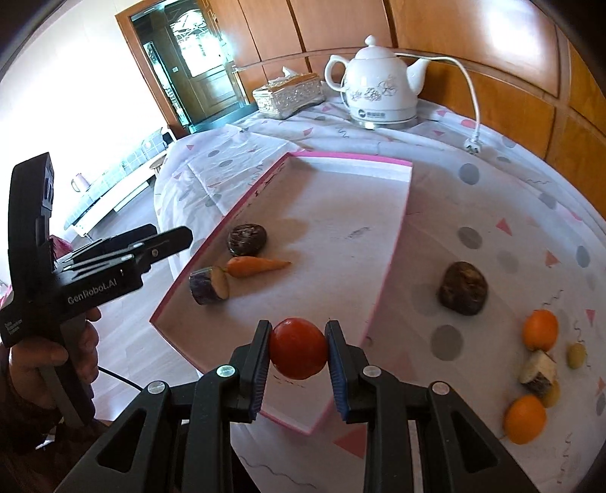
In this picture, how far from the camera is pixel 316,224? 25.3 centimetres
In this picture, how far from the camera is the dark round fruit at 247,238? 23.3 centimetres
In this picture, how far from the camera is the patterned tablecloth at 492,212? 20.5 centimetres
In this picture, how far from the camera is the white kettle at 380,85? 30.2 centimetres
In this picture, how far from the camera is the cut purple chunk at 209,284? 19.8 centimetres
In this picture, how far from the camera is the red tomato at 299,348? 10.0 centimetres
